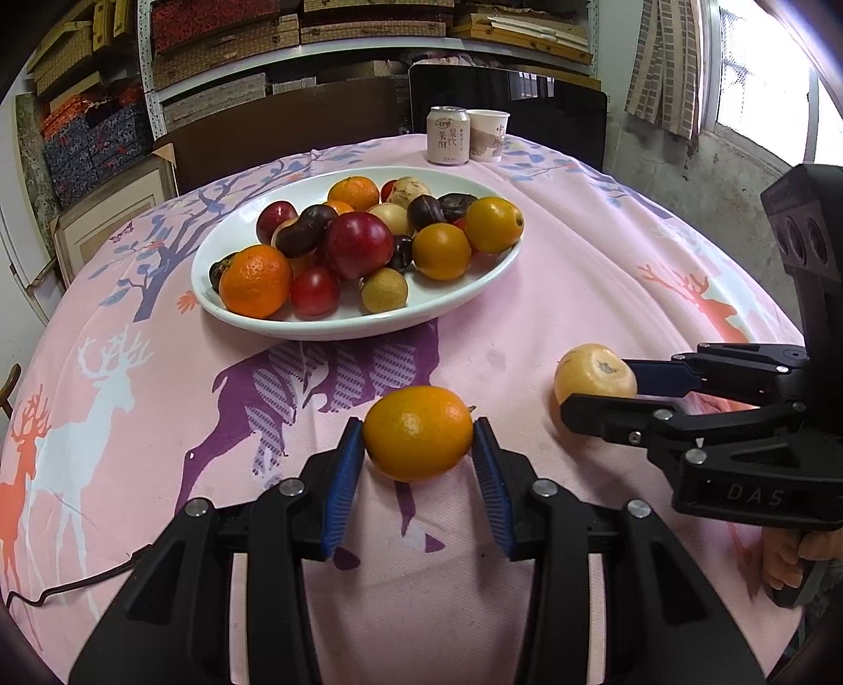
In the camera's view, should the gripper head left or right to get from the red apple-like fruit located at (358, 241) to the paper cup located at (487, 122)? right
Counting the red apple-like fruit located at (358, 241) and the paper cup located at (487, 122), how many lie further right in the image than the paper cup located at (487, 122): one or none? none
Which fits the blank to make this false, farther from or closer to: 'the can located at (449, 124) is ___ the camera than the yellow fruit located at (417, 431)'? closer to
